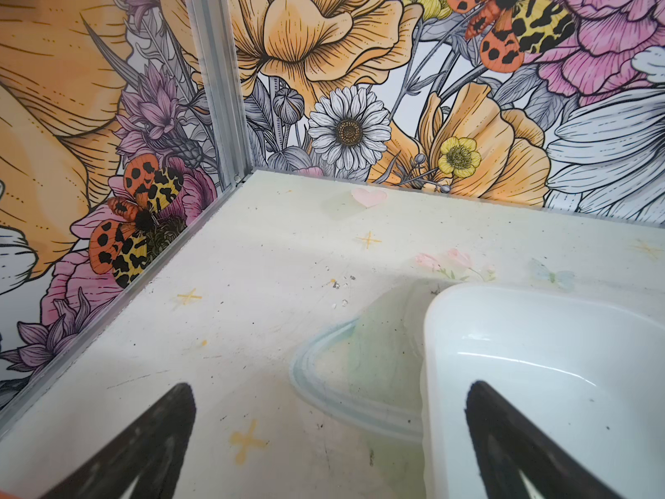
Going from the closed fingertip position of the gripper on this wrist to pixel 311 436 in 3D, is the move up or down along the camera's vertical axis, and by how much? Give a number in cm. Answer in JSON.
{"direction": "down", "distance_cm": 6.5}

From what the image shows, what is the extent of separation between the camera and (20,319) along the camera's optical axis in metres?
0.237

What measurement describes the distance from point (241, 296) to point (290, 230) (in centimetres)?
10.5

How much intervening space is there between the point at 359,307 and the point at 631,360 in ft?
0.614

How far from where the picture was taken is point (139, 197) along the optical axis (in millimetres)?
328

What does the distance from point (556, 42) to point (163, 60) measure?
1.497ft

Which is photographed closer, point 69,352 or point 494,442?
point 494,442

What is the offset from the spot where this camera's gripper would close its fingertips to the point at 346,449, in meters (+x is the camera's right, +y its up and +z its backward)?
(0.009, -0.069, -0.085)

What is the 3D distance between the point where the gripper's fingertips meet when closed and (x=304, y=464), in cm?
10.9

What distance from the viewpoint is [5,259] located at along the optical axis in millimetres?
219

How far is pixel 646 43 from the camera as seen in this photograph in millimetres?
296

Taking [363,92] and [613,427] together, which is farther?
[363,92]

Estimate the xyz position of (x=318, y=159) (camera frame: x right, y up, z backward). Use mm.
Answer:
(-24, 145, -474)

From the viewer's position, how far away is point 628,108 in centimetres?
33.2

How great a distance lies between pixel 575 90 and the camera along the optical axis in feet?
1.099

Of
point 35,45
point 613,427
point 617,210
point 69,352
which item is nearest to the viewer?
point 613,427

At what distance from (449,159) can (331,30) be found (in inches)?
9.20

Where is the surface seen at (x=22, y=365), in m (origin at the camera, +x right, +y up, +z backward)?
(-0.267, -0.094, -0.245)

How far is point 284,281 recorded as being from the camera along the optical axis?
0.928 ft

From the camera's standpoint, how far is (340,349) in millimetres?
230

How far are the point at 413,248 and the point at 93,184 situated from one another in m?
0.336

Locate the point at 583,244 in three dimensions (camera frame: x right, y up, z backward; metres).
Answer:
(0.300, 0.006, -0.335)

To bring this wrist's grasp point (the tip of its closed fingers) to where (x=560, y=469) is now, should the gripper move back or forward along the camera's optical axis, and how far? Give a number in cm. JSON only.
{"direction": "back", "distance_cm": 3.4}

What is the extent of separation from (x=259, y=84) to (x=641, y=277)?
20.79 inches

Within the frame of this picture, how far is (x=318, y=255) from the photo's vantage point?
12.20 inches

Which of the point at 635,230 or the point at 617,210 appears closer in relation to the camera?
the point at 635,230

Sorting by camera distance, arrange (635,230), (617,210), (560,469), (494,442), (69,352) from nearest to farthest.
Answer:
(560,469), (494,442), (69,352), (635,230), (617,210)
